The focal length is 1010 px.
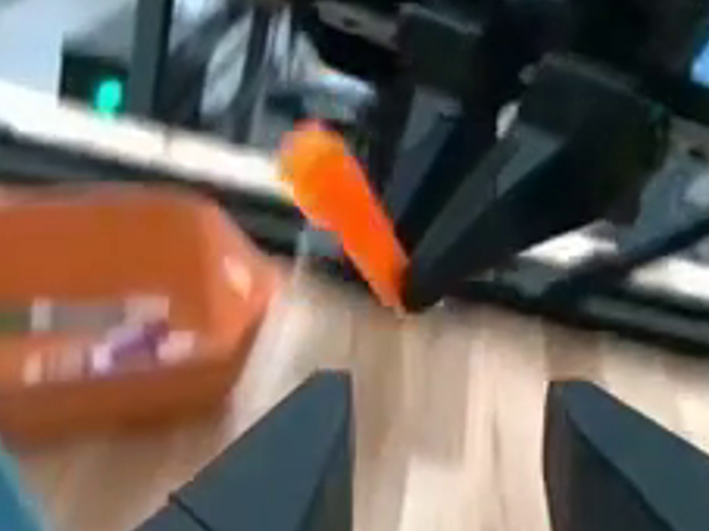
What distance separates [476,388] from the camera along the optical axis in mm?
682

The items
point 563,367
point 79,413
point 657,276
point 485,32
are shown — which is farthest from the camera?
point 657,276

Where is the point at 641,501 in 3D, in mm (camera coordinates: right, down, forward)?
(23, 18, 79)

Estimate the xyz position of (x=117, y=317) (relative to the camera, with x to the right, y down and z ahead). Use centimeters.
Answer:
(-15.2, 3.3, 65.4)

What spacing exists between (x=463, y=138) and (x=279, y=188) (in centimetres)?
59.9

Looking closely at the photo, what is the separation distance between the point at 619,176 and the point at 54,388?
1.141 ft

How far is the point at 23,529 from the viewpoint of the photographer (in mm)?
392

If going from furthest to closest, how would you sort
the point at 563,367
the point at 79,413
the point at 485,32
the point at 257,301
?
the point at 563,367, the point at 257,301, the point at 79,413, the point at 485,32

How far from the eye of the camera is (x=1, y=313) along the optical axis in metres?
0.626

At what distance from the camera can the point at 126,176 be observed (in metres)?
0.839

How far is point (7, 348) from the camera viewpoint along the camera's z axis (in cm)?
61.0

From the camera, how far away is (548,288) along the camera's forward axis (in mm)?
776

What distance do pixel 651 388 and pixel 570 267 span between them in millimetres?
113

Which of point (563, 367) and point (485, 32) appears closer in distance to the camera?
point (485, 32)

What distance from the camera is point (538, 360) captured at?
2.409 feet

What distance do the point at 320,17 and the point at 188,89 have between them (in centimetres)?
203.6

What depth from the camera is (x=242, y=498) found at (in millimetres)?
75

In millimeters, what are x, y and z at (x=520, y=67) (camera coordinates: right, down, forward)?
(48, -58, 292)

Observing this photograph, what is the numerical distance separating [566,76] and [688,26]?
0.044 metres

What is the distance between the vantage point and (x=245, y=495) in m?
0.076

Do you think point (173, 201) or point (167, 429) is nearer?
point (167, 429)

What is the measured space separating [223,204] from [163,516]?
77.6 centimetres

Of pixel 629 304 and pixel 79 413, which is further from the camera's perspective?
pixel 629 304
